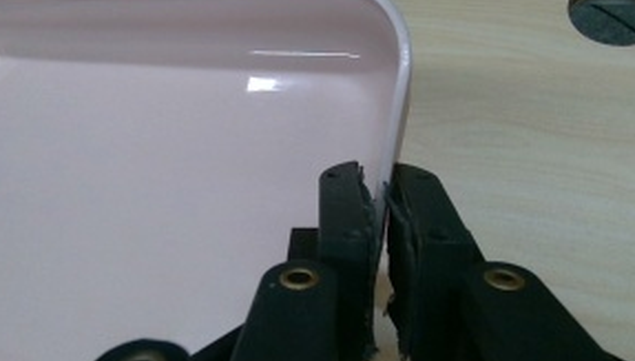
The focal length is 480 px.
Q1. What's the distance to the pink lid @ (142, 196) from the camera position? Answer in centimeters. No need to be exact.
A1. 18 centimeters

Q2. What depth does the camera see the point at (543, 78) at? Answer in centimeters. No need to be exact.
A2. 24 centimeters

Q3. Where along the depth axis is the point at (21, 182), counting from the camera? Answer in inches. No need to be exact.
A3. 8 inches

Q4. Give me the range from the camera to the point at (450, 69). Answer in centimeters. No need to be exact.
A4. 26 centimeters

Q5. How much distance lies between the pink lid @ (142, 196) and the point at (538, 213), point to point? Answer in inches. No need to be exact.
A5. 7 inches

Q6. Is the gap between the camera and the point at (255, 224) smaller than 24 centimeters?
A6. yes

